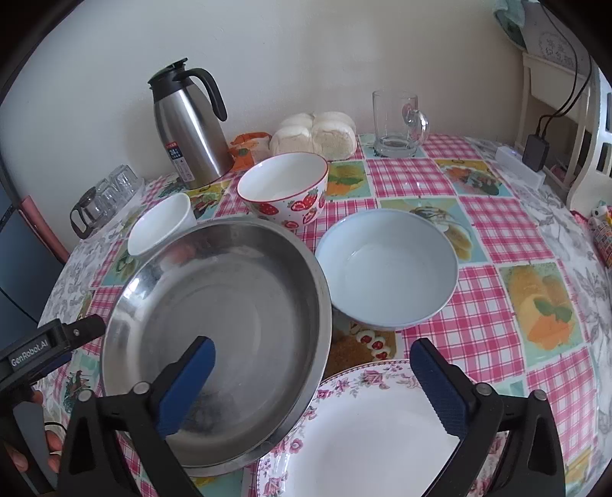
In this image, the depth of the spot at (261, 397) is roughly 6.0 inches.
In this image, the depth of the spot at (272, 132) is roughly 19.5 inches.
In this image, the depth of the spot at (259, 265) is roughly 8.6 inches.
